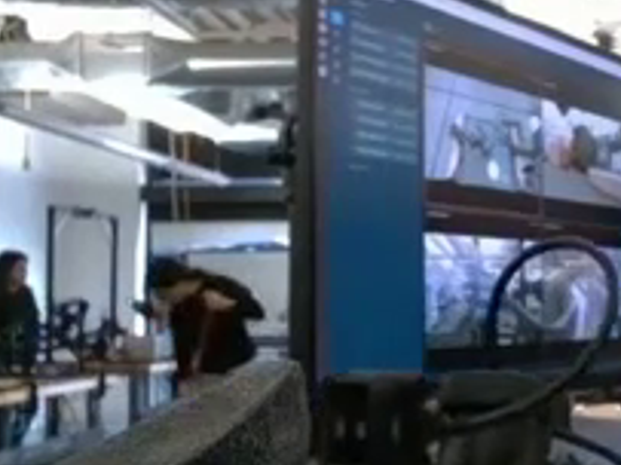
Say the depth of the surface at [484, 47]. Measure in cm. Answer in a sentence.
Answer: The distance between the lens and the surface at [484, 47] is 101.8 cm.
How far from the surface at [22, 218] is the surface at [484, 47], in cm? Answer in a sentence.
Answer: The direct distance between the surface at [484, 47] and the surface at [22, 218] works out to 494.0 cm.
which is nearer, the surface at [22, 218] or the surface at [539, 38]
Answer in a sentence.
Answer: From the camera's viewpoint, the closer of the surface at [22, 218] and the surface at [539, 38] is the surface at [539, 38].
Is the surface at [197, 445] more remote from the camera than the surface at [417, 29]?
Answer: Nope
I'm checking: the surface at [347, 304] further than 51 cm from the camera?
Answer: Yep
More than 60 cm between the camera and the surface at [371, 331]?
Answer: Yep
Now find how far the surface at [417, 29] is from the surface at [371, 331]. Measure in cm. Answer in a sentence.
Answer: In the real scene, the surface at [371, 331] and the surface at [417, 29] are separated by 29.0 cm, point to point.
